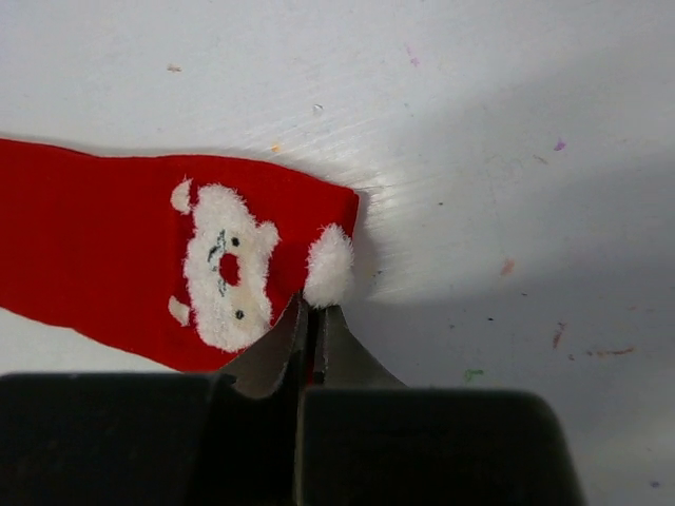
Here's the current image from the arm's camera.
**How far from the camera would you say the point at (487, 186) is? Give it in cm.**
14 cm

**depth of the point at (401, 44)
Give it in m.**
0.14 m

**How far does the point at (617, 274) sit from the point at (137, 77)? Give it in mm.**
193 mm

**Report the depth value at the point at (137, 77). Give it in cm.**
17 cm

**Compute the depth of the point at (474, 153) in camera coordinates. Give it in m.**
0.14 m

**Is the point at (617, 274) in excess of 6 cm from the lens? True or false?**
True

